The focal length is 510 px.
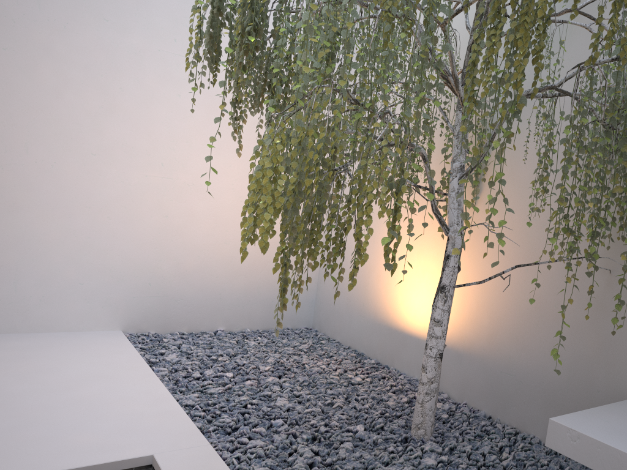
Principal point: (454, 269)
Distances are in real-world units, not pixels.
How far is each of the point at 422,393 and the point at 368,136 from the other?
133cm

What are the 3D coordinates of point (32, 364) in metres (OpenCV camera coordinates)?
(-2.31, 0.52, 2.80)

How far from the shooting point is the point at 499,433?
2.75 metres

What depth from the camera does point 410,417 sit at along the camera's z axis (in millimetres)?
2827

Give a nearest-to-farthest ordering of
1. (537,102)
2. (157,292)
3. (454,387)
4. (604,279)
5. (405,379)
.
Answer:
(604,279), (537,102), (454,387), (405,379), (157,292)

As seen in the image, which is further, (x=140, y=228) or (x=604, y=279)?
(x=140, y=228)

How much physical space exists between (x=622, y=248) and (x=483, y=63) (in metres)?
1.21

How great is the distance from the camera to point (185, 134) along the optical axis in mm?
3783

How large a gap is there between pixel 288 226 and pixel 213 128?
9.06 feet

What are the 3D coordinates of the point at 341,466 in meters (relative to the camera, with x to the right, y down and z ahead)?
(-0.48, 0.82, 2.16)

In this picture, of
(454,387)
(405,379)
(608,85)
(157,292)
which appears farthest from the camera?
(157,292)

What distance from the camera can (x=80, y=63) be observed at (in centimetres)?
333

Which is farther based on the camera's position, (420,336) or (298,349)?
(298,349)

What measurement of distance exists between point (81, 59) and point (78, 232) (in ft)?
3.69

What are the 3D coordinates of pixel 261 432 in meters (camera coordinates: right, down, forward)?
(-0.90, 0.76, 2.38)

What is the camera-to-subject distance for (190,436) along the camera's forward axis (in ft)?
7.21

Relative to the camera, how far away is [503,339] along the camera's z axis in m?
2.95

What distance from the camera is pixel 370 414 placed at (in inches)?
110

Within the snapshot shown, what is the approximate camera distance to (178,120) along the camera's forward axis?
3743 millimetres

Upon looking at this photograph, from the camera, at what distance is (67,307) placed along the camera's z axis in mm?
3473

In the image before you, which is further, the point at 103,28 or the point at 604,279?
the point at 103,28

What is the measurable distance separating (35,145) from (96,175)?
35cm

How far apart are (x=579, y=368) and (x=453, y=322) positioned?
969mm
